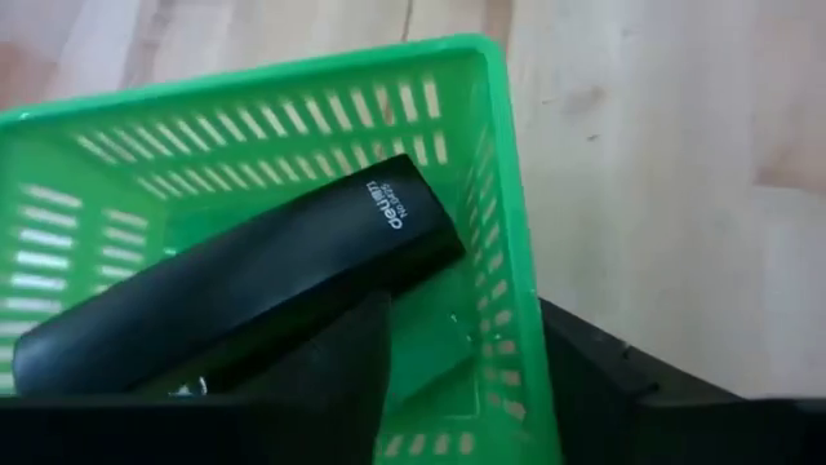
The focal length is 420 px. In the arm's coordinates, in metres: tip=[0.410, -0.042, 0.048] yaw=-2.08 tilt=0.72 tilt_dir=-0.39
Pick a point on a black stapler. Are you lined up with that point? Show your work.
Black stapler: pixel (245, 291)
Where the gripper would land, going straight down: (457, 325)
Offset right in the image: about -0.053 m
Offset up in the image: about 0.004 m
Image right, in the arm's axes = (cos(yaw), sin(yaw)) = (cos(-2.08), sin(-2.08)) = (-0.487, -0.873)
Image up, in the arm's axes = (-sin(yaw), cos(yaw)) = (0.873, -0.487)
Move = offset right * image right + offset up * image up = -0.053 * (-0.487, -0.873) + 0.004 * (0.873, -0.487) = (0.029, 0.044) m
New position = tip + move = (0.410, -0.042) + (0.029, 0.044) = (0.439, 0.002) m
Length of the move = sqrt(0.029^2 + 0.044^2) = 0.053 m
Lined up (within 0.02 m)? 0.053 >= 0.02, so no
